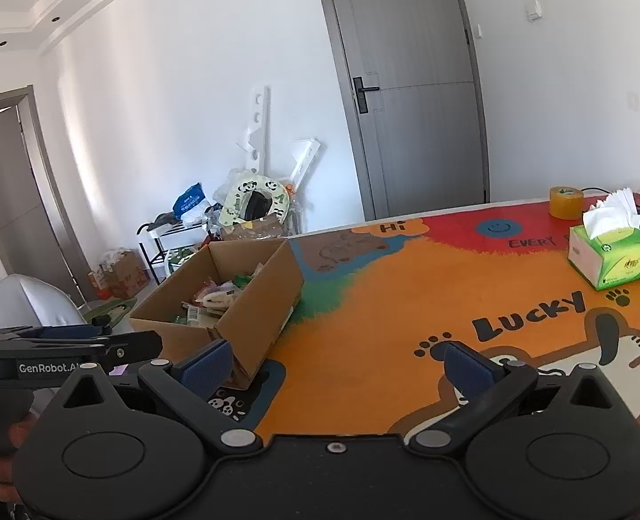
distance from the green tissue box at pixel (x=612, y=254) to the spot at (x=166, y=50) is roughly two hundred forty-three centimetres
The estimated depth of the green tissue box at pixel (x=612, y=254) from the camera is thirty-one centimetres.
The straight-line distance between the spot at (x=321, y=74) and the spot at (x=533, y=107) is one hundred twenty-one centimetres.
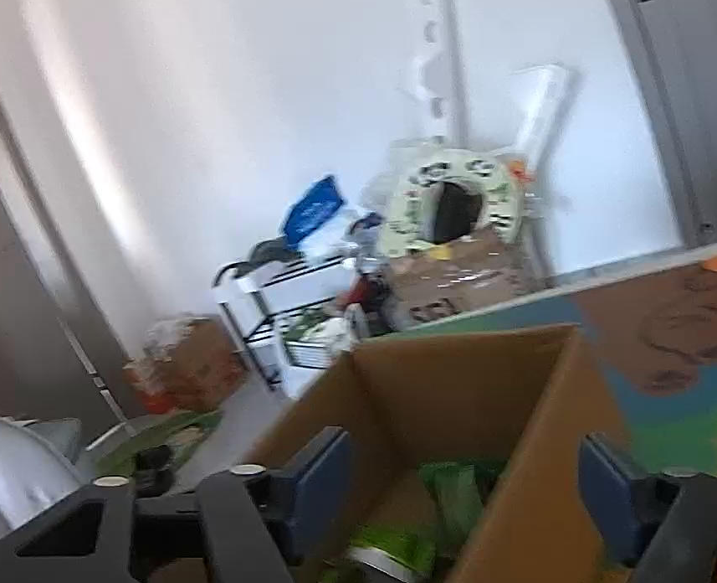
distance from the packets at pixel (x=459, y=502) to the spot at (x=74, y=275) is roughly two hundred sixty-five centimetres
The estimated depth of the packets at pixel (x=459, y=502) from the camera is thirty-two centimetres.
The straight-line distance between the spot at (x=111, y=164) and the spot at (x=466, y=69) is one hundred fifty-four centimetres.
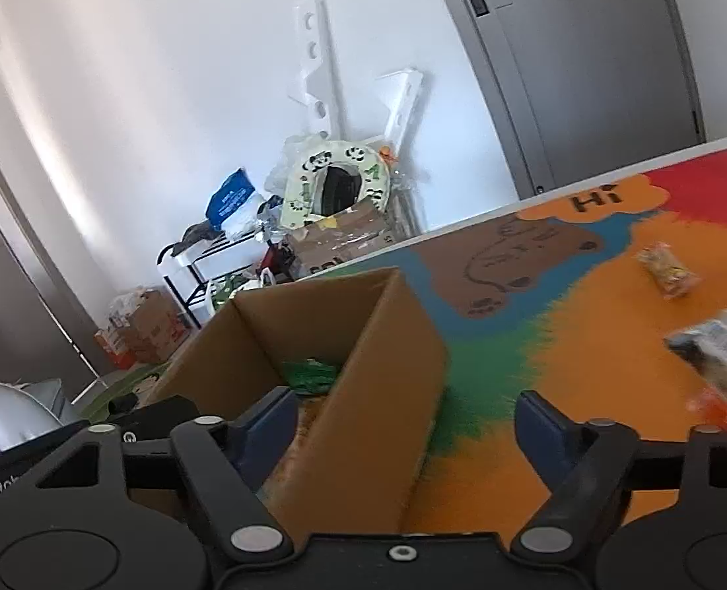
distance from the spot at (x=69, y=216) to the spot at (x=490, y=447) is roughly two hundred seventy-eight centimetres
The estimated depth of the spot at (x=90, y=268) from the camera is two hundred fifty-two centimetres.
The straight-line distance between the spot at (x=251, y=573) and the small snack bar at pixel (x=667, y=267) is thirty-five centimetres.
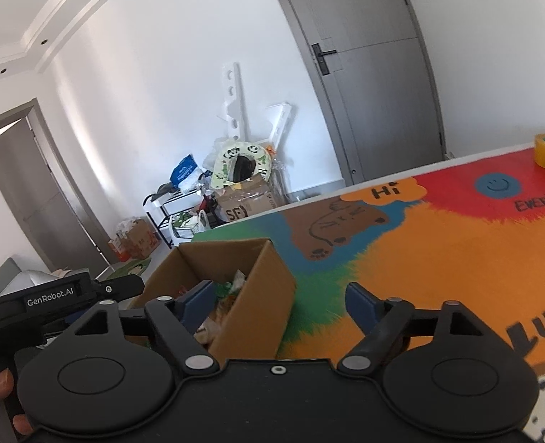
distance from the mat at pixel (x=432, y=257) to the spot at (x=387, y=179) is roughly twenty-four centimetres
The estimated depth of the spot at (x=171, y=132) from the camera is one hundred ninety-two centimetres.
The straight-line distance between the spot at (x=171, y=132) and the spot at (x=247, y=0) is one hundred fifteen centimetres.
